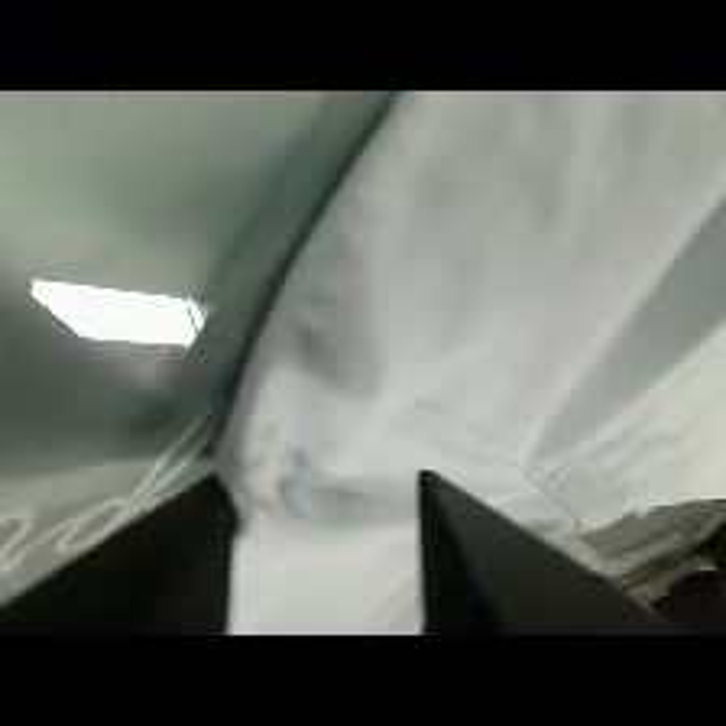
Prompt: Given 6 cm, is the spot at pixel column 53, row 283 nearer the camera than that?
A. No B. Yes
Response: A

